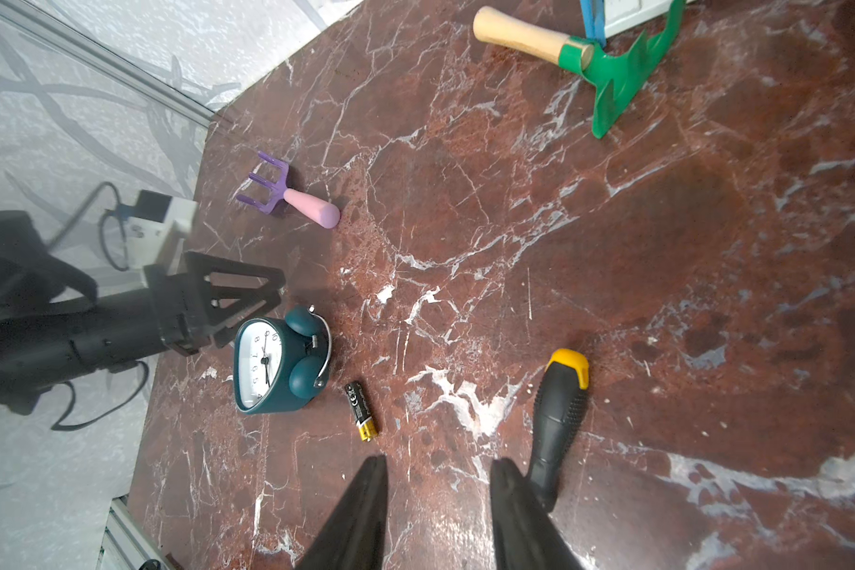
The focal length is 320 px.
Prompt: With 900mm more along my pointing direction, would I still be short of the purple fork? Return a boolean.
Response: False

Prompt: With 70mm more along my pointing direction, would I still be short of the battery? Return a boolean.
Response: True

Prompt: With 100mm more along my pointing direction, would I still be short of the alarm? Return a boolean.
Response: True

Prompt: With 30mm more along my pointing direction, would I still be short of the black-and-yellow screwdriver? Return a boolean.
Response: True

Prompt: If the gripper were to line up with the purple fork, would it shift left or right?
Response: left

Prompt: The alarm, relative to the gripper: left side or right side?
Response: left

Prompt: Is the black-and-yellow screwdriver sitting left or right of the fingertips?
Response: right

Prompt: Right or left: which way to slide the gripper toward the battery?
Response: left

